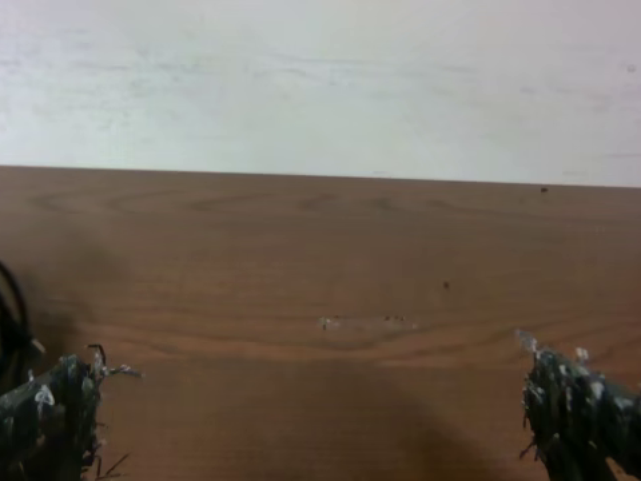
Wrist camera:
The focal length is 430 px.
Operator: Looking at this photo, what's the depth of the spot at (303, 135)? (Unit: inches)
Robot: about 23.2 inches
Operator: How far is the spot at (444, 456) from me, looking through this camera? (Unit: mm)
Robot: about 266 millimetres
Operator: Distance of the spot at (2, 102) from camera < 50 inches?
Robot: yes
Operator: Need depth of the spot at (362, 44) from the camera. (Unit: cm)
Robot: about 53.5 centimetres
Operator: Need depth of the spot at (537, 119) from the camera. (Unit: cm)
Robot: about 58.9 centimetres
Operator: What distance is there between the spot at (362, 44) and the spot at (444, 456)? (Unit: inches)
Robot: about 18.1 inches
